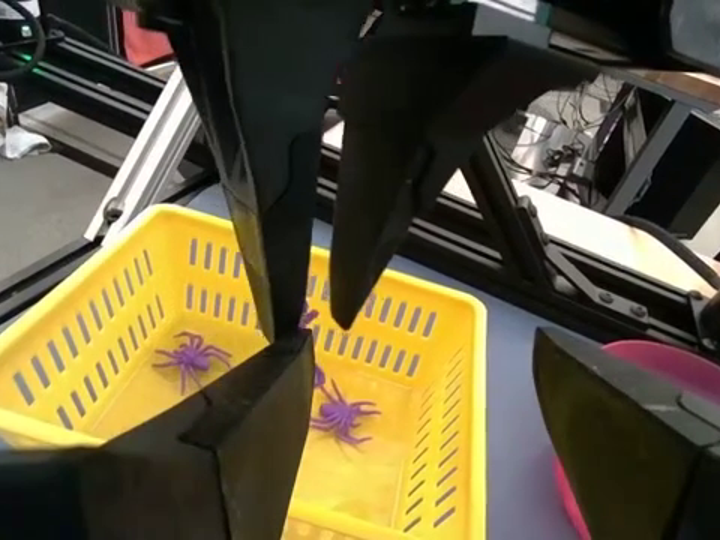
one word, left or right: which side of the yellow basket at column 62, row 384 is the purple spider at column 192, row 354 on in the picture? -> right
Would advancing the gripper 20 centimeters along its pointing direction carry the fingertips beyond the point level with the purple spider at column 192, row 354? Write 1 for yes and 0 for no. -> 1
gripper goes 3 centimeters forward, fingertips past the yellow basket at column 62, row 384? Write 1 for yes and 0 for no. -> 0
